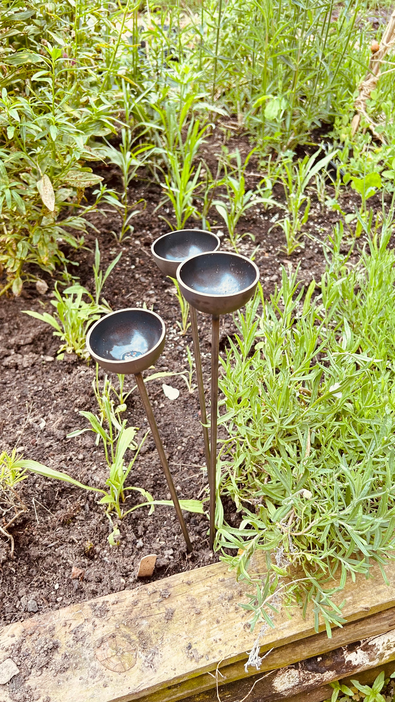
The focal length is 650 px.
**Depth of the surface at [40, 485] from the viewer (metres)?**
1.073 metres or so.

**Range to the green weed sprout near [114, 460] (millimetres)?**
1034 millimetres or so.

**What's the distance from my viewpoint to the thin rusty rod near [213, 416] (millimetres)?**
It's roughly 815 millimetres from the lens.

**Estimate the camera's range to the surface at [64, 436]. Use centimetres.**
Roughly 115.5 centimetres.

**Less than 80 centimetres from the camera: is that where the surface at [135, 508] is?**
Nope

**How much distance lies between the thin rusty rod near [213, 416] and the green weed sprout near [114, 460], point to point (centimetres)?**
It's about 28.2 centimetres.

